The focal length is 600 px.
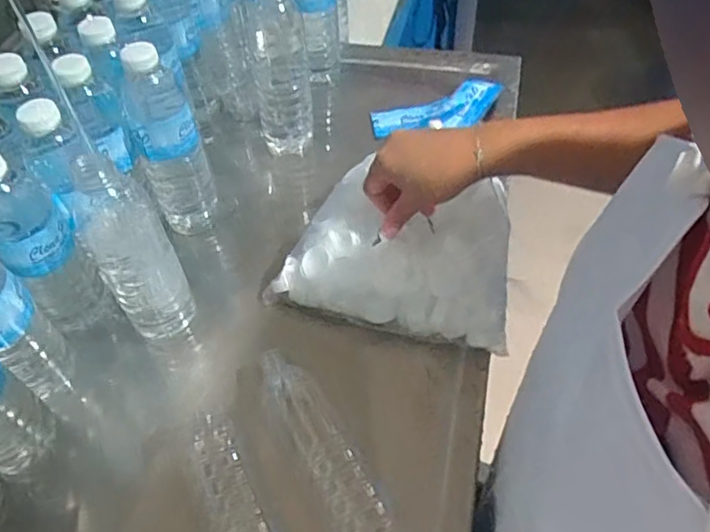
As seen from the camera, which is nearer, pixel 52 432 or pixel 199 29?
pixel 52 432

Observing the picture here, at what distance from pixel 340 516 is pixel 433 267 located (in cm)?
22.7

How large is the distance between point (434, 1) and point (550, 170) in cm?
122.8

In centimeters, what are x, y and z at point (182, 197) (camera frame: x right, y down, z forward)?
(-18.4, -7.3, 63.5)

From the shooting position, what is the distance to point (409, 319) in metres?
0.542

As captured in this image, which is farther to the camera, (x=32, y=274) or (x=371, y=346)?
(x=371, y=346)

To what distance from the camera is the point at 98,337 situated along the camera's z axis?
60.1 cm

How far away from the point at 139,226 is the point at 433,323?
10.36 inches

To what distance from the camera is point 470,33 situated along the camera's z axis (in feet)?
5.864

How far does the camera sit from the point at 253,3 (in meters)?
0.724

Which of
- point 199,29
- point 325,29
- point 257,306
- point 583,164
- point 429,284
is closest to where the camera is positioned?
point 583,164

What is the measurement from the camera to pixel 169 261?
51.3 centimetres

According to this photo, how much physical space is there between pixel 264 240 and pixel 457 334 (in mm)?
265

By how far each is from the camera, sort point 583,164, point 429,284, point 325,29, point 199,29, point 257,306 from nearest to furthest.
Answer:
point 583,164 < point 429,284 < point 257,306 < point 199,29 < point 325,29

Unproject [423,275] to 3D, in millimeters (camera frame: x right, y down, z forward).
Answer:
(61, 8, 540)

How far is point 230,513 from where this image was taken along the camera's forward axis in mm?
420

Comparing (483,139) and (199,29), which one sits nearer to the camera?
(483,139)

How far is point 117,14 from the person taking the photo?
23.31 inches

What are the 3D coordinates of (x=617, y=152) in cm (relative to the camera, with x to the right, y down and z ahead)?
(20.7, -8.9, 48.1)

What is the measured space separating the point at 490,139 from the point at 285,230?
292 millimetres

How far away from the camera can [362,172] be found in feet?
2.036

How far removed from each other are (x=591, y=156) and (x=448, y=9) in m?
1.317

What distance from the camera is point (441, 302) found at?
1.768 ft
